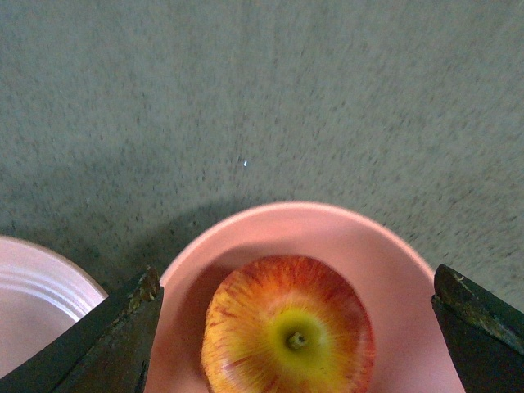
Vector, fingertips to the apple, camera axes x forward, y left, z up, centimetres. (1.9, -0.1, -2.5)
